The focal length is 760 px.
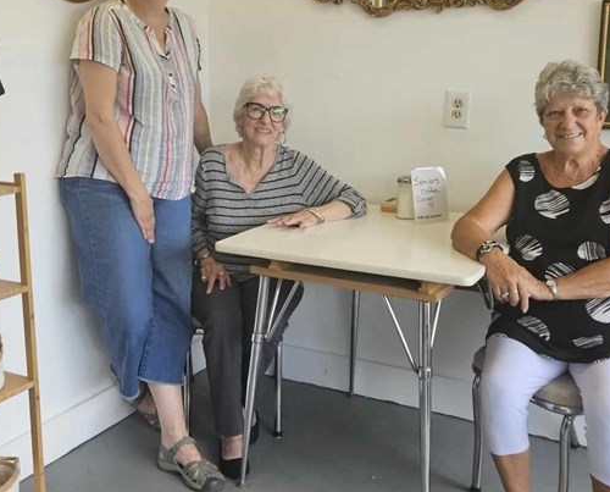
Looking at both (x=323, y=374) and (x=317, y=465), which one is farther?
(x=323, y=374)

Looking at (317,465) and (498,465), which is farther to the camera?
(317,465)

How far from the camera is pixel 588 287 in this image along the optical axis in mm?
1806

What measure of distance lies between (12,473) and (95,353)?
2.11 ft

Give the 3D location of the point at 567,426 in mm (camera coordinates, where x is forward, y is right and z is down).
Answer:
(1900, 656, 450)

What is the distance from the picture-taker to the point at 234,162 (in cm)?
230

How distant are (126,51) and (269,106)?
43 centimetres

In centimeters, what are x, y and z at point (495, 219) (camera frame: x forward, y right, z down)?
(199, 50, -7)

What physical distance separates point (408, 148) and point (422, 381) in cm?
93

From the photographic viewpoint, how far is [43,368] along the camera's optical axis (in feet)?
7.39

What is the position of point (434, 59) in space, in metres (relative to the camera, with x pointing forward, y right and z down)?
(2.42, 0.41, -0.59)

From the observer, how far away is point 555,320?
1.89m

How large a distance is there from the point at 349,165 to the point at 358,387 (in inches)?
32.0

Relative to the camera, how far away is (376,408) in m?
2.68

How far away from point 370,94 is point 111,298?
1.08m

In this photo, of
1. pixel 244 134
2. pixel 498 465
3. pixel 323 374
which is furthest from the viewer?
pixel 323 374

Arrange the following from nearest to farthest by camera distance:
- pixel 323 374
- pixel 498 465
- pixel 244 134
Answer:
1. pixel 498 465
2. pixel 244 134
3. pixel 323 374

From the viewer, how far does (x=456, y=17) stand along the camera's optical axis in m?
2.36

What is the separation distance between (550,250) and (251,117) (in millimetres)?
917

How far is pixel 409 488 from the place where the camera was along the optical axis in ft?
7.15

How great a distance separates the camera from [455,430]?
8.26 feet

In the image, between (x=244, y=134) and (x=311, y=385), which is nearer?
(x=244, y=134)

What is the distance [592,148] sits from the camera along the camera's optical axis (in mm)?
1908
